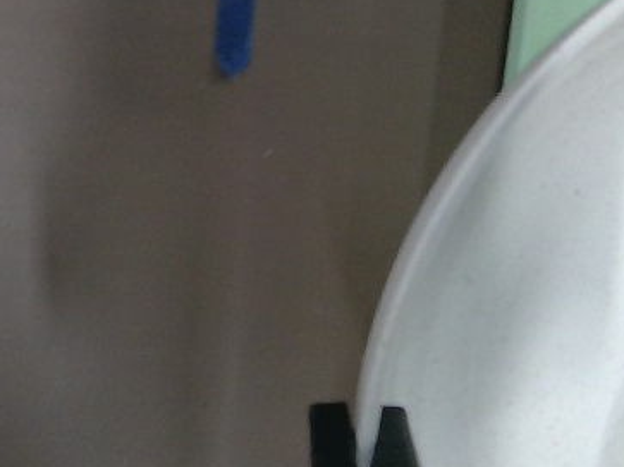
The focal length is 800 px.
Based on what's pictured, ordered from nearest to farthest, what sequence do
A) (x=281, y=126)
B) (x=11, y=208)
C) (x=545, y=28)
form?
1. (x=11, y=208)
2. (x=281, y=126)
3. (x=545, y=28)

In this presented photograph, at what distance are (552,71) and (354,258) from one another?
8.3 centimetres

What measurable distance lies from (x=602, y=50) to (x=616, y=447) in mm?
101

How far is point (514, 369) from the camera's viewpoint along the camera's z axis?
0.191 m

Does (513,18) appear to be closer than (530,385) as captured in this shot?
No

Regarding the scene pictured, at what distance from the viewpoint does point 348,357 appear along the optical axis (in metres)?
0.231

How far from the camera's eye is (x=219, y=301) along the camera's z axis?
0.699 ft

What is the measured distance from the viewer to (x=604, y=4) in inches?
6.33

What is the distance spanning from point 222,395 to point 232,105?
0.260 feet

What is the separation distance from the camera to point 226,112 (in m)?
0.204

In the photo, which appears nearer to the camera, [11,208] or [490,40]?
[11,208]

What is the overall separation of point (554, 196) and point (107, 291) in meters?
0.111

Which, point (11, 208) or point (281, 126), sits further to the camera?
point (281, 126)

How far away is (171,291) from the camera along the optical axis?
20.8 centimetres

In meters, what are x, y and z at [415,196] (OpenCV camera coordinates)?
(0.029, -0.011, 0.229)

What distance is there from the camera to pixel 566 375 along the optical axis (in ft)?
0.647

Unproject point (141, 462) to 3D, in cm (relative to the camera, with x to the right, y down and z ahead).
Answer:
(-4.6, 6.1, 21.5)

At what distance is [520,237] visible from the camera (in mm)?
181

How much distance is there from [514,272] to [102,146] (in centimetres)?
10.3

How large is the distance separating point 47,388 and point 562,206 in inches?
5.25

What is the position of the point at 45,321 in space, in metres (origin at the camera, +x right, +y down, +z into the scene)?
(-0.067, 0.022, 0.198)

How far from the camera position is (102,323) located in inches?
7.98

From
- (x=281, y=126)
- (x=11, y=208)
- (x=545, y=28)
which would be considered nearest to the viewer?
(x=11, y=208)
